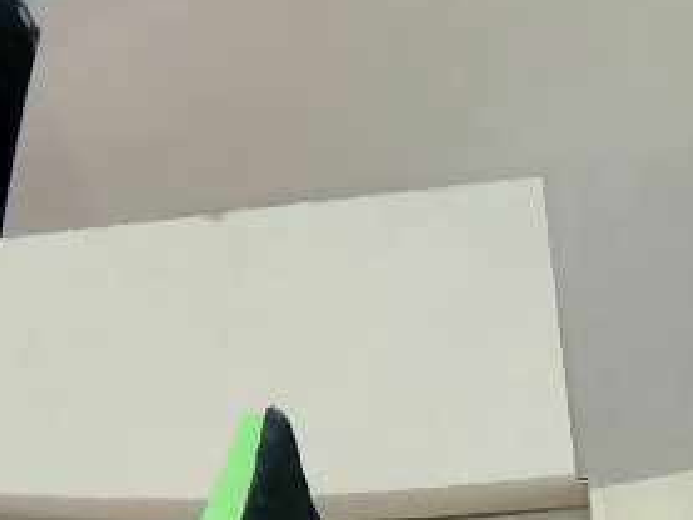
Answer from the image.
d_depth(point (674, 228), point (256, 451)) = 326 millimeters
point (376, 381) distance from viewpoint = 350 millimeters
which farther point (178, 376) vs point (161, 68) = Point (161, 68)
